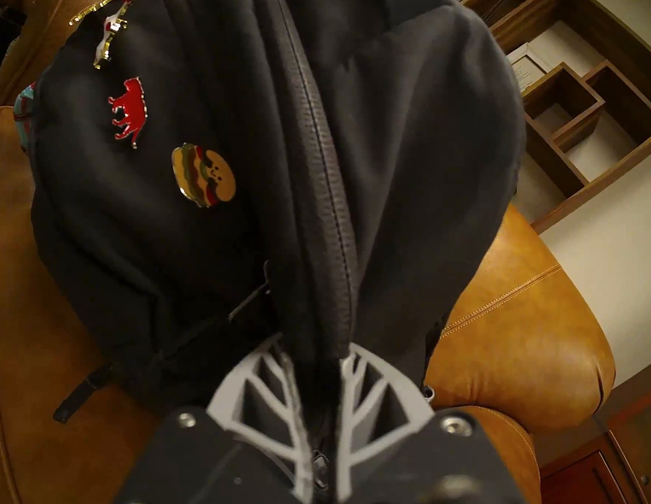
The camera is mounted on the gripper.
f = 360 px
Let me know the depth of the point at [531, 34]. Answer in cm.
~169.1 cm.
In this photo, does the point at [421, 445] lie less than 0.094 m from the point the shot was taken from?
Yes.
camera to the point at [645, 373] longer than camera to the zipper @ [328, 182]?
Yes.
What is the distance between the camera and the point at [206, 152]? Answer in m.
~0.125 m.
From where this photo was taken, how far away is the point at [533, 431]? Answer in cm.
~68.4 cm.
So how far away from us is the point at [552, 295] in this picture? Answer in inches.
~26.6 in.
